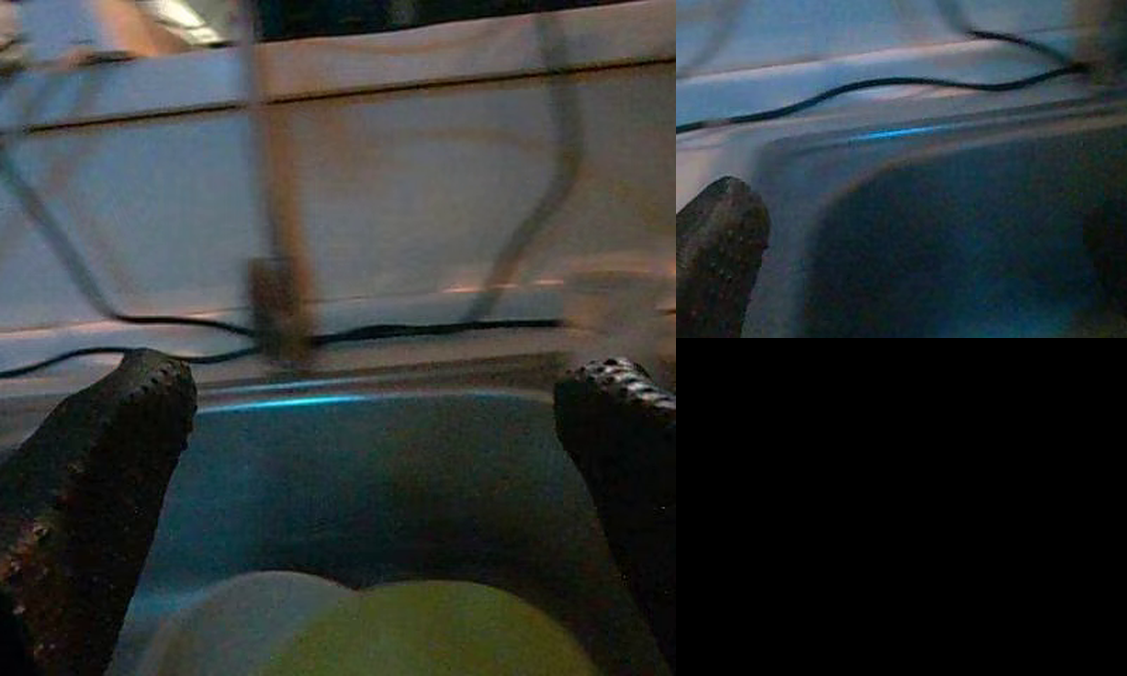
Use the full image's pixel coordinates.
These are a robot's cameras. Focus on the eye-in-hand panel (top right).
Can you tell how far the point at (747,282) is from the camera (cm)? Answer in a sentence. The point at (747,282) lies at roughly 9.1 centimetres from the camera.
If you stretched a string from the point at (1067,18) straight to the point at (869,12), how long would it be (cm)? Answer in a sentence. In the real scene, the point at (1067,18) and the point at (869,12) are separated by 14.8 centimetres, point to point.
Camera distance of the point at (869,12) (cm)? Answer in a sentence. In this image, the depth of the point at (869,12) is roughly 38.9 centimetres.
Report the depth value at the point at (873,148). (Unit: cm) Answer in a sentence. The point at (873,148) has a depth from the camera of 34.6 centimetres.
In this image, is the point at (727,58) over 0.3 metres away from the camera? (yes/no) yes
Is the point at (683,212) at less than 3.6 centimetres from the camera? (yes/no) no
